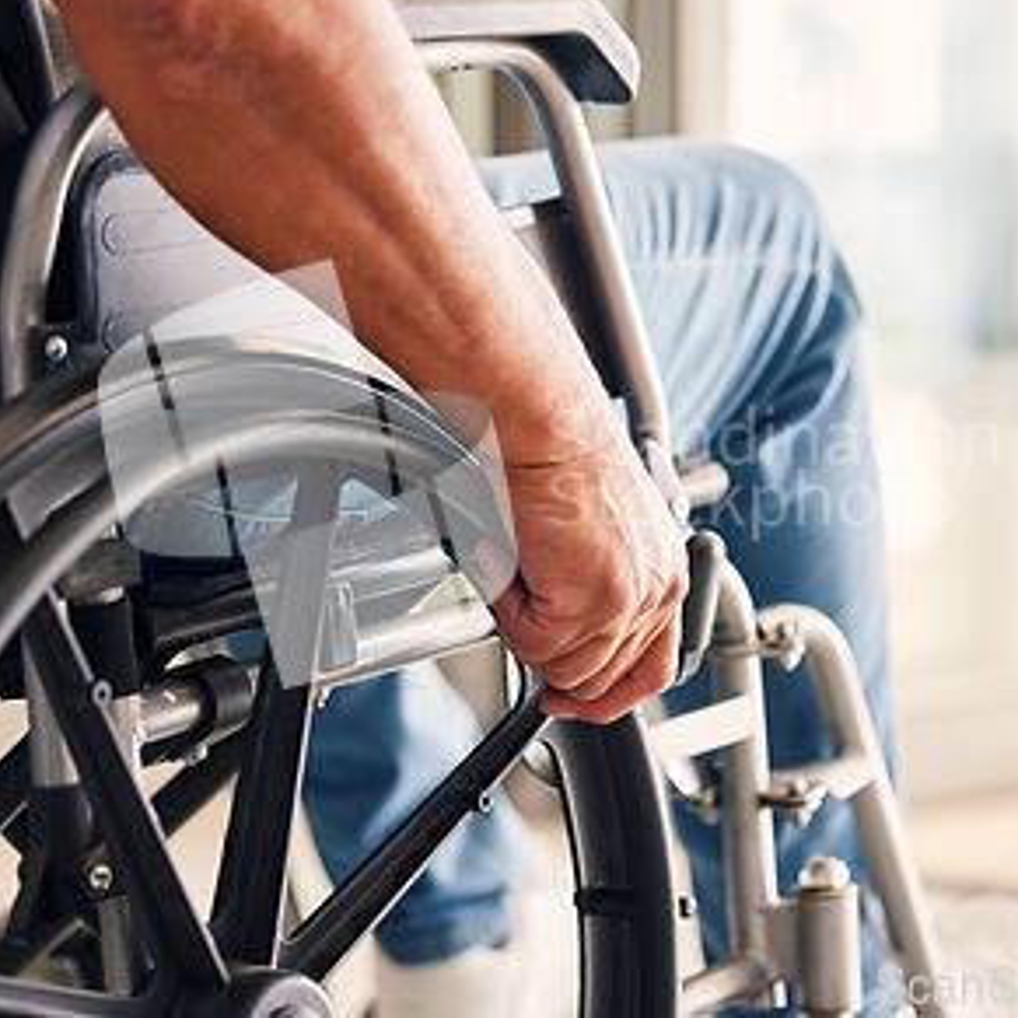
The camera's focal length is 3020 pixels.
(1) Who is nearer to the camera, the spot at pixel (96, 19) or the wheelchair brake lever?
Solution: The spot at pixel (96, 19).
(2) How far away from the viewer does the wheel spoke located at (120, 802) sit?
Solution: About 1106mm.
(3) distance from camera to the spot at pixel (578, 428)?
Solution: About 1164mm.
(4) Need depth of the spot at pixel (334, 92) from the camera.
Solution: About 1052mm.
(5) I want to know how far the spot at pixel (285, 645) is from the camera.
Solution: About 1177mm.
